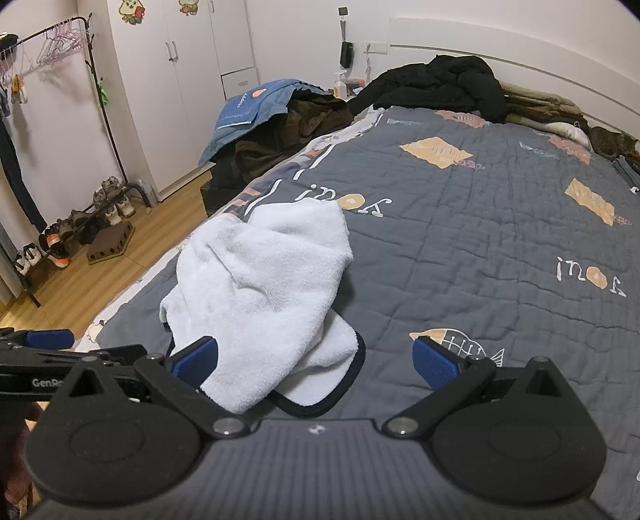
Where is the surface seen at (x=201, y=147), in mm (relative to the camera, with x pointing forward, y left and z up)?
(1889, 818, 848)

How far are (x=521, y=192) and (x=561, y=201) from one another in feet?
0.44

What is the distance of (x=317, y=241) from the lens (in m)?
0.38

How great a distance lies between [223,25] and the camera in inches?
60.70

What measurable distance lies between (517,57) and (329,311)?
1.75 metres

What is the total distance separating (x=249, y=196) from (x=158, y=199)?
1408 millimetres

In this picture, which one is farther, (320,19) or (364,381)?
(320,19)

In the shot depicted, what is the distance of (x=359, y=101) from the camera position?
143.0 centimetres

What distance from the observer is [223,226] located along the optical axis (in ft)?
1.29

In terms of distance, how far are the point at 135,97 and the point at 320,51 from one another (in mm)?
1281

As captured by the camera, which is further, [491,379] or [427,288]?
[427,288]

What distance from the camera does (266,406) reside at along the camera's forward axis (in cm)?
30.8

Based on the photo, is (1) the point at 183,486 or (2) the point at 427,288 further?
(2) the point at 427,288

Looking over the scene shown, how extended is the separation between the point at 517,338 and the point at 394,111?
117.0 centimetres

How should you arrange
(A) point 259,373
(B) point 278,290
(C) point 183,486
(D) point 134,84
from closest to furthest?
(C) point 183,486, (A) point 259,373, (B) point 278,290, (D) point 134,84

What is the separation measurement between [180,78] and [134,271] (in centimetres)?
126.5

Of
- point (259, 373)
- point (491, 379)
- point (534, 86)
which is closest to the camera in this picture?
point (491, 379)

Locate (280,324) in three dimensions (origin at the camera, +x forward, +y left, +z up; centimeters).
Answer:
(32.5, 4.0, -6.6)

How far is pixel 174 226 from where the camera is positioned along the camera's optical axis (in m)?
1.51

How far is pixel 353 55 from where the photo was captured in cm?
162.1

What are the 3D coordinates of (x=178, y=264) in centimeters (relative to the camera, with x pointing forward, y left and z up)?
(41.2, 20.6, 0.2)

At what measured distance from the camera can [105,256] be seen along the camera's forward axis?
4.460ft

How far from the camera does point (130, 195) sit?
5.863 feet
